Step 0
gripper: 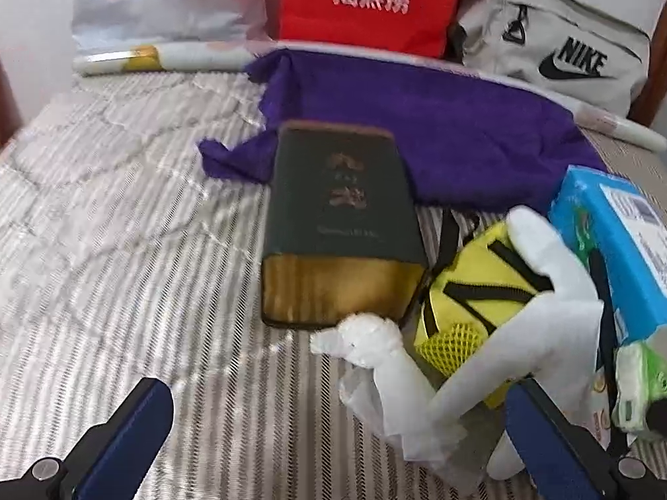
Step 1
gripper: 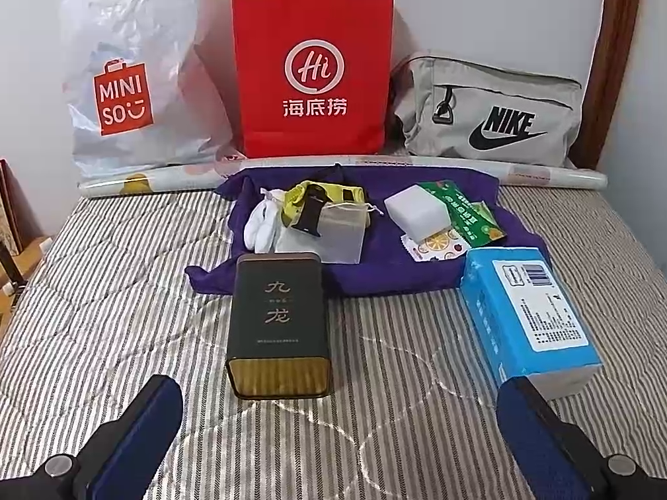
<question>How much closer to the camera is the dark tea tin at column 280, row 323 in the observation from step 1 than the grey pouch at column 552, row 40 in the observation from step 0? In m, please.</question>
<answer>0.127 m</answer>
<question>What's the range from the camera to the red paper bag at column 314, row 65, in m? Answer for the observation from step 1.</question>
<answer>~0.533 m</answer>
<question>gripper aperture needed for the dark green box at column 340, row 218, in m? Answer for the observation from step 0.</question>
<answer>~0.075 m</answer>
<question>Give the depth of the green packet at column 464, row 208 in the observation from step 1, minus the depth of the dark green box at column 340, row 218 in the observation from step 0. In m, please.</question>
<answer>0.290 m</answer>
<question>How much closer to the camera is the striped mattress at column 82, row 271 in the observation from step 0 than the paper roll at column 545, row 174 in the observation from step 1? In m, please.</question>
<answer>0.379 m</answer>
